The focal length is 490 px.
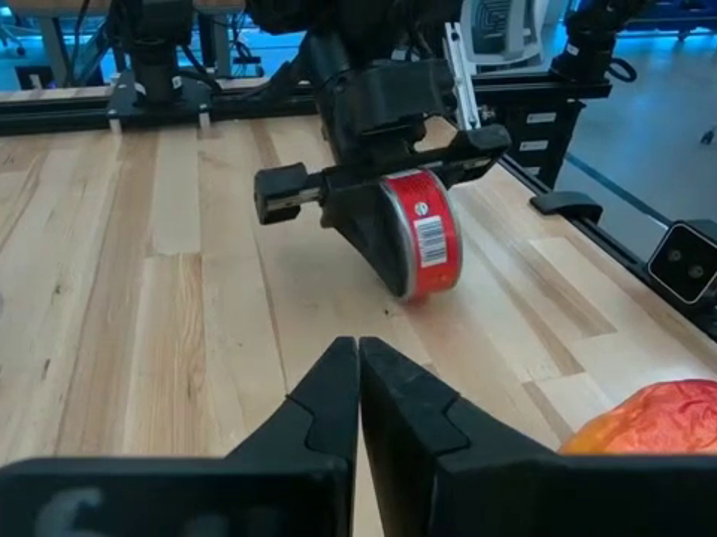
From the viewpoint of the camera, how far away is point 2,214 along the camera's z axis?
0.403 m

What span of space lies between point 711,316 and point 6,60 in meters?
4.549

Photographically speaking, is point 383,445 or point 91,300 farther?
point 91,300

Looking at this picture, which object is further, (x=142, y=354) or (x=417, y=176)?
(x=417, y=176)

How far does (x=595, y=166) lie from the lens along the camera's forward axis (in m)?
2.501

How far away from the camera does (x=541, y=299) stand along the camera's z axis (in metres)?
0.354

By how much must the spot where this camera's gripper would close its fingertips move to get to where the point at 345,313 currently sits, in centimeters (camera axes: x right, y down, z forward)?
(-1.0, 1.0, 21.7)

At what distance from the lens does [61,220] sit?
0.400 metres

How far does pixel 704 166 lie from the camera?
2.555 meters

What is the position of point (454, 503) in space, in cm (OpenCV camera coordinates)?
(1.1, 2.7, 5.5)

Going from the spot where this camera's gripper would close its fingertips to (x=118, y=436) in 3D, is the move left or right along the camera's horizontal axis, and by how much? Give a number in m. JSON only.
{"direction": "left", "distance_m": 0.124}

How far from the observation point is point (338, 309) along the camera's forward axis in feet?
1.084

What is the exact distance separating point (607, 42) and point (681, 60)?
445.8 centimetres

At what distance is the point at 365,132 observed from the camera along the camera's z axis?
30.6cm

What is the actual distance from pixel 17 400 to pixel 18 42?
4.518m

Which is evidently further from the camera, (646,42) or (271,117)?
(646,42)

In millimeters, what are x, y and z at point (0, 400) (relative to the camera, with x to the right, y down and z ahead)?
(-198, 73, 249)

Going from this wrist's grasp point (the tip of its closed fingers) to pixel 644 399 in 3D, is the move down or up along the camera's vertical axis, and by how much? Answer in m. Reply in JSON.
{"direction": "down", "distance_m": 0.036}

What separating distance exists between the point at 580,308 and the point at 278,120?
1.410 ft

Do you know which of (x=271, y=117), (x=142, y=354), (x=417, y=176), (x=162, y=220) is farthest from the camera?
(x=271, y=117)

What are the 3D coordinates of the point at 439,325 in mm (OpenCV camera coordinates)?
(52, 38, 323)

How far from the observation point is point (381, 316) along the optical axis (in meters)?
0.326

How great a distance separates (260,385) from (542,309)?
20.0cm

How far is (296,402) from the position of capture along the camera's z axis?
0.072m

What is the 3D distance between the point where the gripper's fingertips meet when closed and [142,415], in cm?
19.1

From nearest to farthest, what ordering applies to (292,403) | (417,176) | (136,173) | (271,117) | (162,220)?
1. (292,403)
2. (417,176)
3. (162,220)
4. (136,173)
5. (271,117)

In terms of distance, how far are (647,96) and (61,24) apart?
139.19 inches
